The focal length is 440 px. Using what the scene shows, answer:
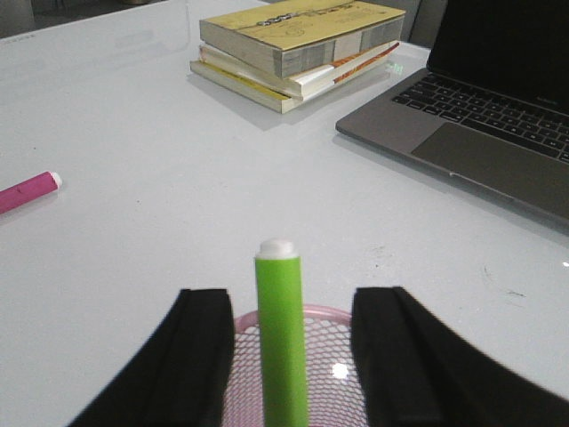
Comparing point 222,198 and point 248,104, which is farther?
point 248,104

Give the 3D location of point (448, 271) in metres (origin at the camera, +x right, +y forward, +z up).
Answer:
(0.116, 0.307, -0.048)

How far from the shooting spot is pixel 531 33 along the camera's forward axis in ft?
1.597

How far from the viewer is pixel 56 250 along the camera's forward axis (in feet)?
0.998

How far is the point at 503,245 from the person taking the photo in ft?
1.084

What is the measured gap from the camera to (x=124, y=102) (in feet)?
1.571

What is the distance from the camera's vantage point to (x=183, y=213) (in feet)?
1.121

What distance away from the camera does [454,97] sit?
1.659 ft

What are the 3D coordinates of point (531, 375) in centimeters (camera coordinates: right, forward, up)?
(14.1, 24.9, -9.7)

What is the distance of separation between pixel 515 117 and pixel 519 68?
0.243 ft

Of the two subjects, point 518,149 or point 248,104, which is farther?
point 248,104

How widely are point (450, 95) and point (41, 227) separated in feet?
1.438

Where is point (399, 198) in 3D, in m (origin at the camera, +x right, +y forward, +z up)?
(0.099, 0.369, 0.004)

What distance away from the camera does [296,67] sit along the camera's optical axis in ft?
1.506

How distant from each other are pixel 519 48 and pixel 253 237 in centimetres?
39.2

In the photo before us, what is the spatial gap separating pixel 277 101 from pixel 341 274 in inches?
9.26

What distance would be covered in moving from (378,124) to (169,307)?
0.282m

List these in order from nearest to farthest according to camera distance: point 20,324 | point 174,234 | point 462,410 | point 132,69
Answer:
point 462,410 < point 20,324 < point 174,234 < point 132,69

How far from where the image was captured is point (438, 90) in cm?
51.9

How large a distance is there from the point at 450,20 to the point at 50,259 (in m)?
0.502

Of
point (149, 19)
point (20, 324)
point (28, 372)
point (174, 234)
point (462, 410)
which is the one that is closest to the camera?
point (462, 410)

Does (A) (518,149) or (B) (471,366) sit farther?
(A) (518,149)

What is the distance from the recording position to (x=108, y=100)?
1.578 ft
